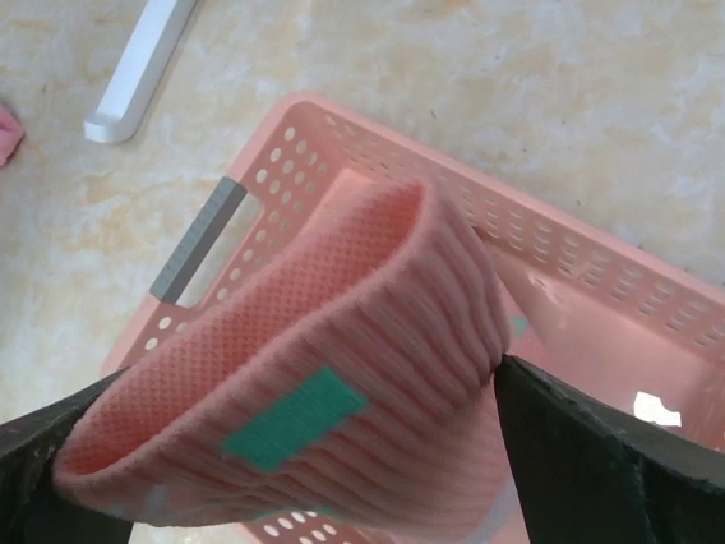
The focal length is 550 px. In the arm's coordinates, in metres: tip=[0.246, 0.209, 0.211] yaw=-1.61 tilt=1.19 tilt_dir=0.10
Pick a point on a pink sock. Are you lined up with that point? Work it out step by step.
Pink sock: pixel (312, 404)
Where the gripper would land if lowered straight down: (330, 365)
Gap right in the image ≈ 0.013 m (as if seen from straight overhead; perspective puts the point's pixel left of the landing spot)
Gap up in the image ≈ -0.015 m
Image right, in the arm's axes = (cos(yaw), sin(yaw)) = (cos(-1.61), sin(-1.61)) = (-0.039, -0.999)
Image up, in the arm's axes = (-sin(yaw), cos(yaw)) = (0.999, -0.039)
Move = gap right * image right + gap up * image up = 0.013 * (-0.039, -0.999) + (-0.015) * (0.999, -0.039) = (-0.015, -0.012) m
New position = tip + move = (0.246, 0.209) + (-0.015, -0.012) = (0.231, 0.197) m
Distance to move = sqrt((-0.015)^2 + (-0.012)^2) = 0.019 m
Lined up (within 0.02 m)? 0.019 < 0.02, so yes
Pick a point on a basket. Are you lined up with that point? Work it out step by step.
Basket: pixel (647, 333)
Where the gripper would land if lowered straight down: (330, 365)
Gap right in the image ≈ 0.114 m
Gap up in the image ≈ 0.040 m
Image right, in the arm's axes = (cos(yaw), sin(yaw)) = (cos(-1.61), sin(-1.61)) = (-0.039, -0.999)
Image up, in the arm's axes = (-sin(yaw), cos(yaw)) = (0.999, -0.039)
Move = gap right * image right + gap up * image up = 0.114 * (-0.039, -0.999) + 0.040 * (0.999, -0.039) = (0.036, -0.115) m
New position = tip + move = (0.246, 0.209) + (0.036, -0.115) = (0.282, 0.094) m
Distance to move = sqrt(0.036^2 + (-0.115)^2) = 0.121 m
Lined up (within 0.02 m)? 0.121 >= 0.02, so no
